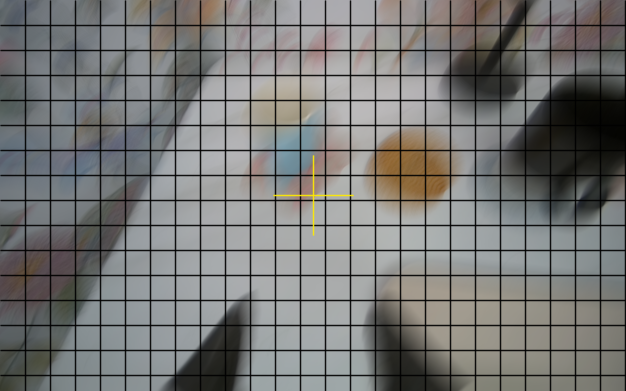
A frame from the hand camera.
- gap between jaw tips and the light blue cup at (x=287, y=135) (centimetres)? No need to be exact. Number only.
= 18
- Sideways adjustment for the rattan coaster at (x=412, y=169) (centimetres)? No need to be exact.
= 15 to the right
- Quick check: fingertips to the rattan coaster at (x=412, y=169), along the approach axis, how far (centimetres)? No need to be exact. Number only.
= 23
